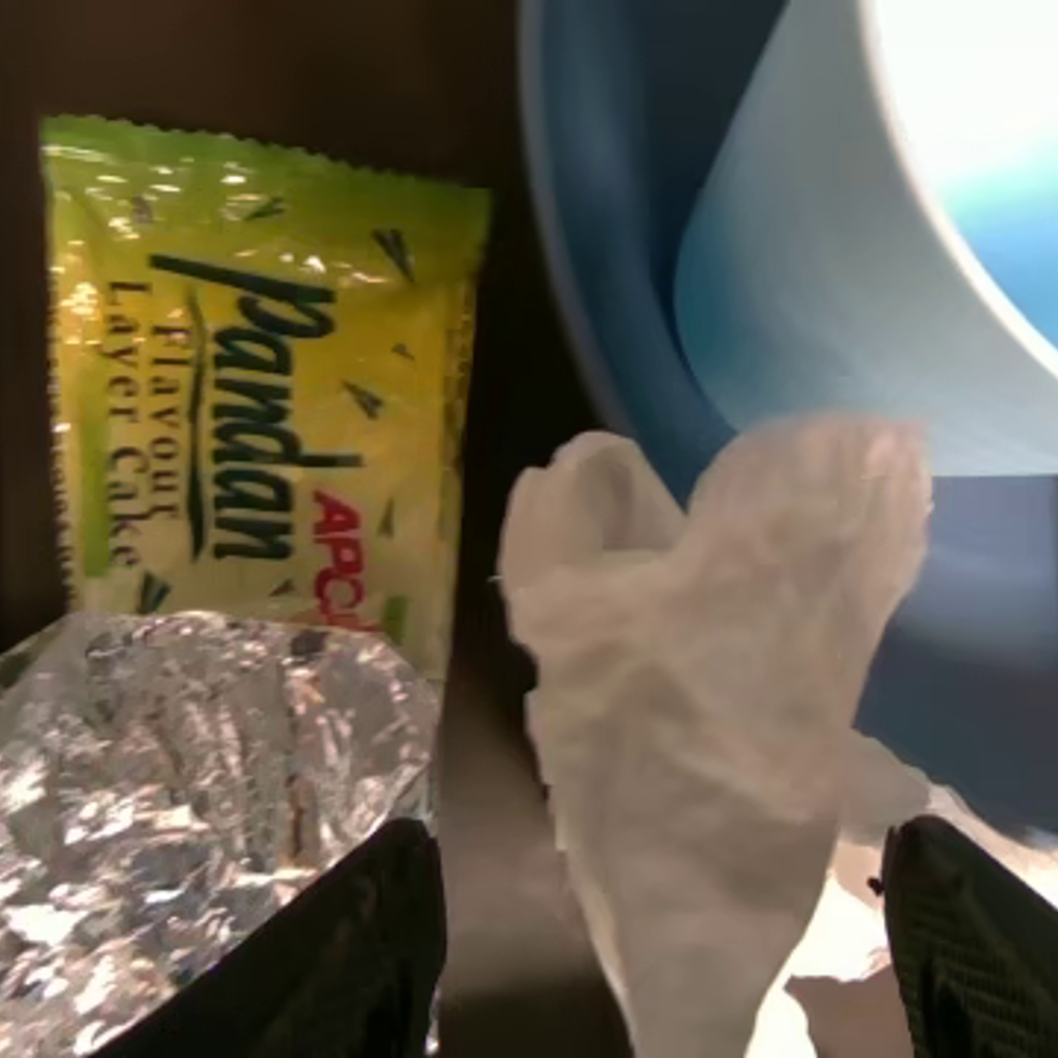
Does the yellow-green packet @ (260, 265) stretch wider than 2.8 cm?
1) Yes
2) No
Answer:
1
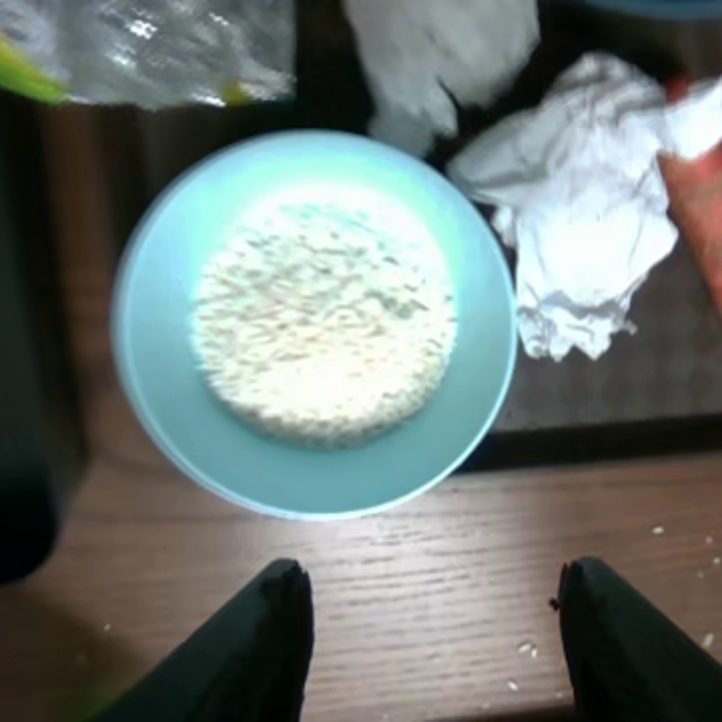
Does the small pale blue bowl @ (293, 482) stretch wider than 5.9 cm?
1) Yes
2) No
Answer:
1
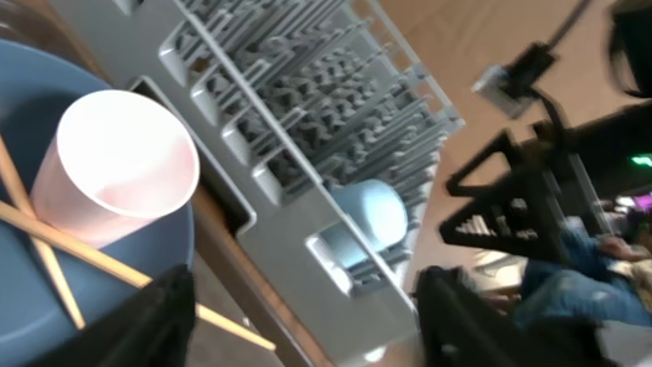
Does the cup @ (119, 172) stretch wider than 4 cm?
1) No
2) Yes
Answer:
2
